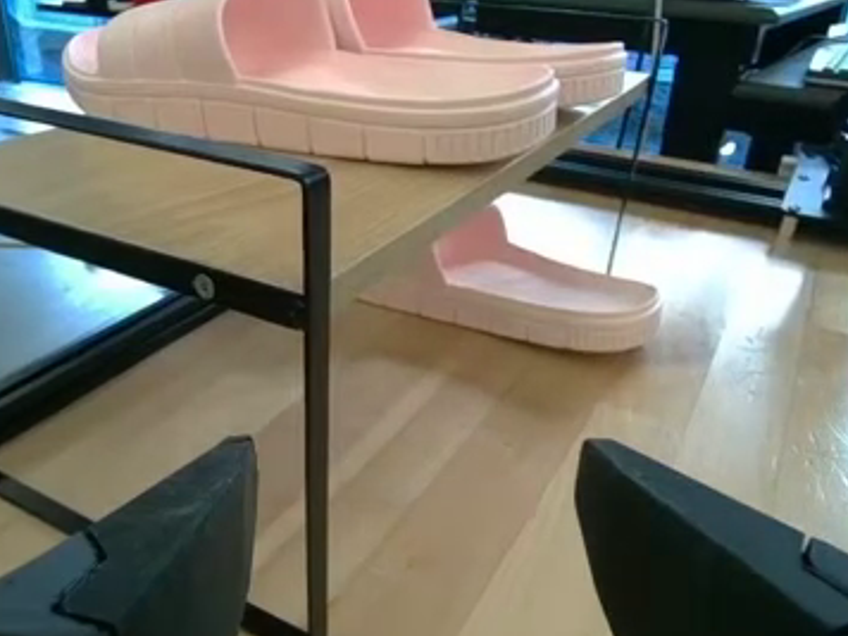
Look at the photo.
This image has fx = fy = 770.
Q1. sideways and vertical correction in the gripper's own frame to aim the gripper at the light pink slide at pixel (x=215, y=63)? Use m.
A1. Left: 0.065 meters / up: 0.056 meters.

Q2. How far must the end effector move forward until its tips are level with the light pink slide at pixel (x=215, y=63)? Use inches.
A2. 8.9 inches.

